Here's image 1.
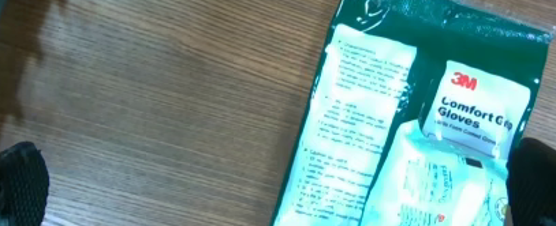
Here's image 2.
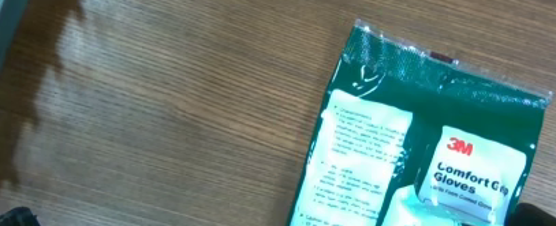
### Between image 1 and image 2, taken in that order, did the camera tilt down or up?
up

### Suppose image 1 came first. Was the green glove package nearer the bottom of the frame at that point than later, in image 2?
no

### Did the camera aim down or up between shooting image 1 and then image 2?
up

